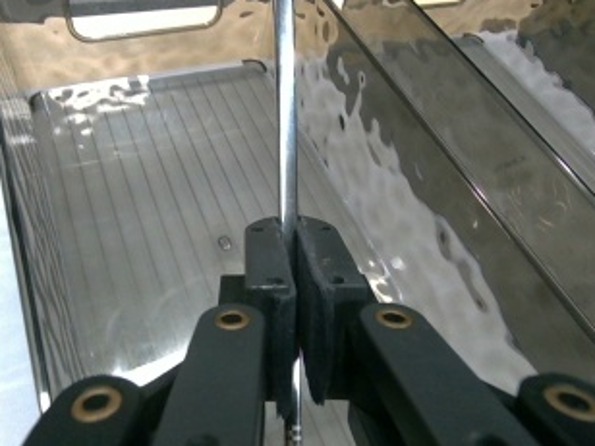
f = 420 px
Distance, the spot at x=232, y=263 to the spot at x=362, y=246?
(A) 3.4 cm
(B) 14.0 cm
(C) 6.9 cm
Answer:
C
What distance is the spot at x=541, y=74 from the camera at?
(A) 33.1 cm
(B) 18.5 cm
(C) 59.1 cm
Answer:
A
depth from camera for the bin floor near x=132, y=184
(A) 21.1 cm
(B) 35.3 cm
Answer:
A
